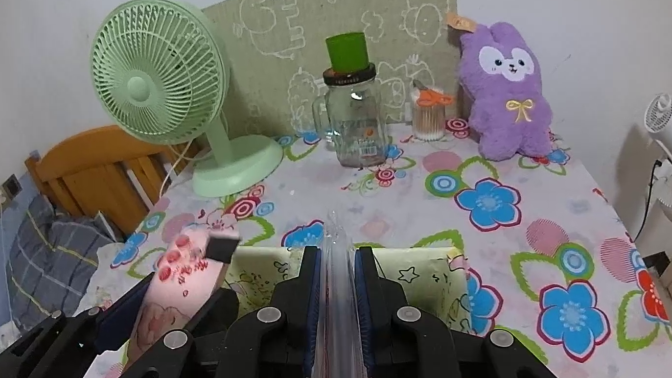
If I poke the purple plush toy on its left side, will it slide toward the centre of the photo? No
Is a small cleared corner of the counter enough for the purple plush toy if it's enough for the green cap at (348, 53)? No
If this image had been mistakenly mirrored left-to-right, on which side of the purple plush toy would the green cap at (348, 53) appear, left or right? Right
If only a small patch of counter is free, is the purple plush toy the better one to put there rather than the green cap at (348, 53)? No
